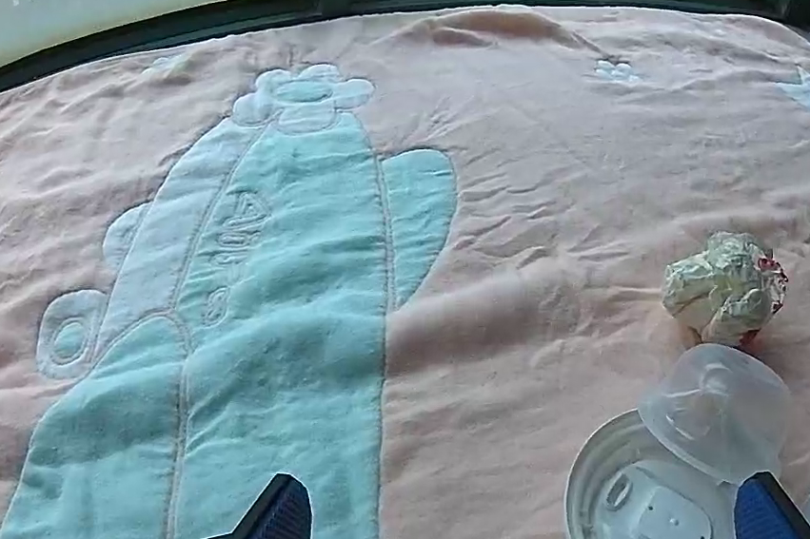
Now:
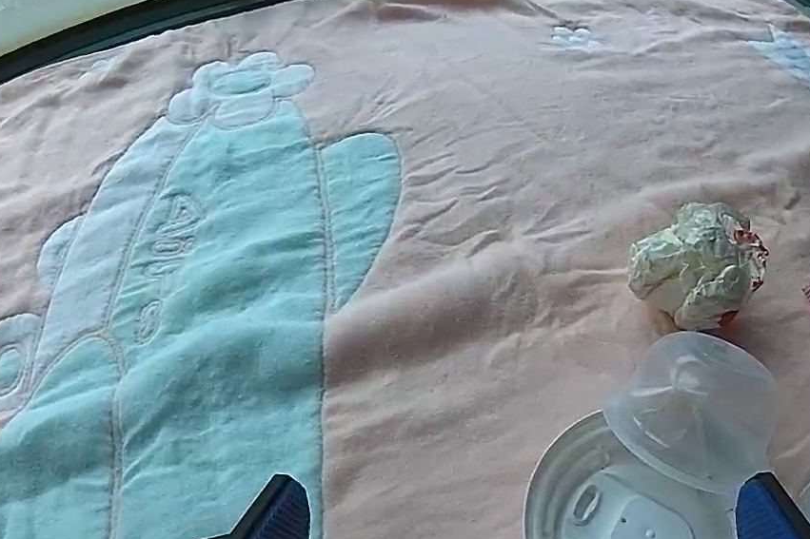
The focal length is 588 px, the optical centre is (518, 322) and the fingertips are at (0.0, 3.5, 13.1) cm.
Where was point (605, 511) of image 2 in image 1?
[635, 500]
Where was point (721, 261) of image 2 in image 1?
[746, 285]
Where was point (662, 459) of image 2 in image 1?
[690, 452]
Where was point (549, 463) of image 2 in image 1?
[588, 453]
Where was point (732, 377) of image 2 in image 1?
[753, 385]
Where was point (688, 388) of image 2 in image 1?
[715, 390]
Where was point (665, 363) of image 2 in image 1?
[693, 371]
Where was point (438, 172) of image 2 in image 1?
[491, 190]
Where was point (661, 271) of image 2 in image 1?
[693, 291]
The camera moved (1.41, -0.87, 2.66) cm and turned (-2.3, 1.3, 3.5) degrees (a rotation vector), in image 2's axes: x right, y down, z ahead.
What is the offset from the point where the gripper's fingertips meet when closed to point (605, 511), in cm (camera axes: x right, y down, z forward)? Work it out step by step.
In image 1: (635, 500)
Lens distortion: small
With the camera's turn undone = (635, 500) rotated by (2.3, -1.3, -3.5) degrees = (630, 467)
Disparity in y = 467 - 511 = -44 px
Pixels from centre = 467 - 322 = 145 px
Depth = (focal length * move down - pixels from centre * move ahead) / disparity = (588 * (-0.87) - 145 * 2.66) / (-44) = (-511.56 - 385.7) / (-44) = -897.26 / (-44) = 20.4 cm
Right of the camera ≈ 3.2 cm
Down from the camera ≈ 6.9 cm
From the fingertips = (right, down, depth) - fingertips = (3.2, 6.9, 20.4) - (0.0, 3.5, 13.1) = (3.2, 3.4, 7.3) cm
Between the fingers? no
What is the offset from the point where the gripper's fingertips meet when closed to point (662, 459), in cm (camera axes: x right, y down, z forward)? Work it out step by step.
In image 1: (690, 452)
Lens distortion: small
With the camera's turn undone = (690, 452) rotated by (2.3, -1.3, -3.5) degrees = (681, 417)
Disparity in y = 417 - 459 = -42 px
Pixels from centre = 417 - 322 = 95 px
Depth = (focal length * move down - pixels from centre * move ahead) / disparity = (588 * (-0.87) - 95 * 2.66) / (-42) = (-511.56 - 252.7) / (-42) = -764.26 / (-42) = 18.2 cm
Right of the camera ≈ 4.7 cm
Down from the camera ≈ 4.4 cm
From the fingertips = (right, down, depth) - fingertips = (4.7, 4.4, 18.2) - (0.0, 3.5, 13.1) = (4.7, 0.9, 5.1) cm
Between the fingers? no
